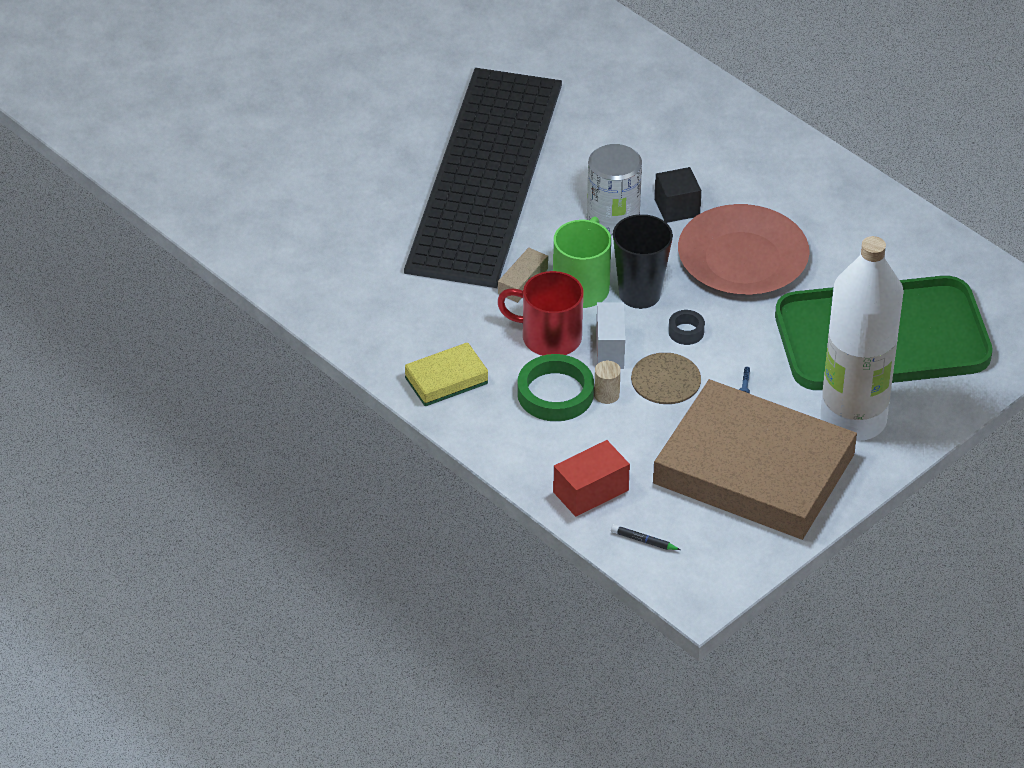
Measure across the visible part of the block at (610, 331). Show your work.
True span ≈ 7.9 cm
Edge pixels: (610, 303), (610, 360)
Apparent span = 360 − 303 = 57 px
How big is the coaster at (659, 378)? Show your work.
True span ≈ 9.2 cm
Edge pixels: (631, 378), (700, 378)
Apparent span = 700 − 631 = 69 px
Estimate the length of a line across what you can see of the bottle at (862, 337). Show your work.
True span ≈ 8.6 cm
Edge pixels: (829, 333), (896, 342)
Apparent span = √((896 − 829)² + (342 − 333)²) = 68 px
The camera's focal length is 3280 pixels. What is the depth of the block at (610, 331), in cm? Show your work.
Depth = focal length × true span ÷ apparent span = 3280 × 7.9 ÷ 57 = 454.6 cm
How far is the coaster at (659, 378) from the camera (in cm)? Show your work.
Depth = focal length × true span ÷ apparent span = 3280 × 9.2 ÷ 69 = 437.3 cm
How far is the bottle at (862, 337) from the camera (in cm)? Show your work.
Depth = focal length × true span ÷ apparent span = 3280 × 8.6 ÷ 68 = 414.8 cm
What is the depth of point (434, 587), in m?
5.017
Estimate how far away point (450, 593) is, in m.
5.009
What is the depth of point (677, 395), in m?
4.331
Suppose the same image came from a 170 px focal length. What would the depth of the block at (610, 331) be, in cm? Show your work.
Depth = focal length × true span ÷ apparent span = 170 × 7.9 ÷ 57 = 23.6 cm
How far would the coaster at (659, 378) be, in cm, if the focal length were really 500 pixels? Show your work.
Depth = focal length × true span ÷ apparent span = 500 × 9.2 ÷ 69 = 66.7 cm
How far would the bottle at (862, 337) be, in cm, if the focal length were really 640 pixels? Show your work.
Depth = focal length × true span ÷ apparent span = 640 × 8.6 ÷ 68 = 80.9 cm
